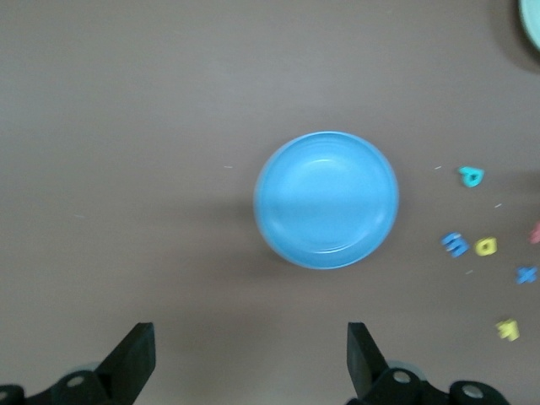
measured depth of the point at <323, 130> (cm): 46.2
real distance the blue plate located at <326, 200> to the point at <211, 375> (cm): 34.9
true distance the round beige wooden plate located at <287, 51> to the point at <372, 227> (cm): can't see any round beige wooden plate
